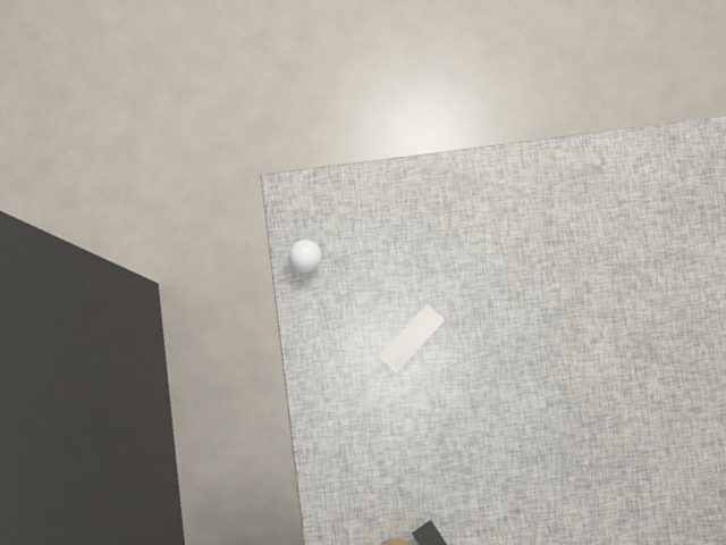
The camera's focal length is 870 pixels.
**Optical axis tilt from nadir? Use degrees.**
7 deg

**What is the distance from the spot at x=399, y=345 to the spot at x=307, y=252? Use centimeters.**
16 cm

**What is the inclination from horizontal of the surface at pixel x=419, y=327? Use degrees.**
0 deg

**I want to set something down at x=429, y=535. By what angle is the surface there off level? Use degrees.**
0 deg

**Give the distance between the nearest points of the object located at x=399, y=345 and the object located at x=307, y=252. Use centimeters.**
13 cm

